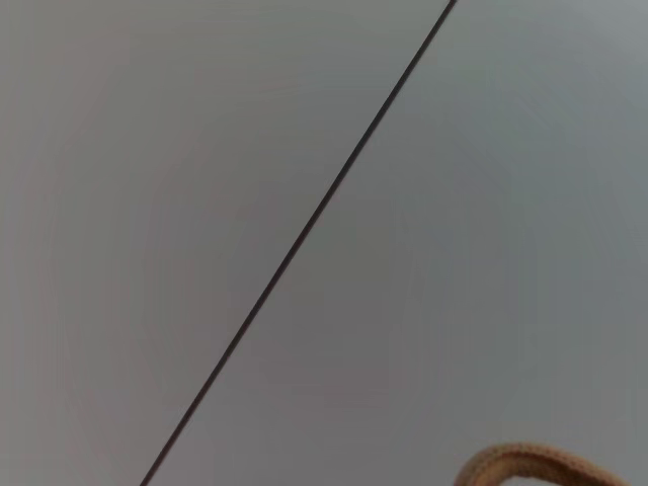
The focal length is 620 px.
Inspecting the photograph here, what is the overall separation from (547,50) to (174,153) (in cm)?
20.6

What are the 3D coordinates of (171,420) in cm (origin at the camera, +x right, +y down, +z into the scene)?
(-7.3, 8.8, 31.1)

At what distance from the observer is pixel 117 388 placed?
12.11 inches

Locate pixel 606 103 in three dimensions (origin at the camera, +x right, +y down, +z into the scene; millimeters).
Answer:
(159, -78, 341)

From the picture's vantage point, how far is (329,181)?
32.0 cm

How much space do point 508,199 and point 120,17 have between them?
21.9 cm

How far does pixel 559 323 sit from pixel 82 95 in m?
0.28

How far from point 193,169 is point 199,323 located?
0.08 metres

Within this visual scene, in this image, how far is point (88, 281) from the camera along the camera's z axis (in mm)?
304

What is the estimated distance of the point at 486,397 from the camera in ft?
1.10

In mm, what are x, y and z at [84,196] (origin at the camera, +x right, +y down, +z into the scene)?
(-114, -24, 304)

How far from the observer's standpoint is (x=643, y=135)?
34.6 centimetres

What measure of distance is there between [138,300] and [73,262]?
36 millimetres

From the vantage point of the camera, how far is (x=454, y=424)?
0.33m

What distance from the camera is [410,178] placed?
1.069 ft

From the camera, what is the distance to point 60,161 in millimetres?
302

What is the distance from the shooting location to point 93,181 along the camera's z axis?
0.998 feet

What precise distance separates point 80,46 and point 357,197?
15.5 cm
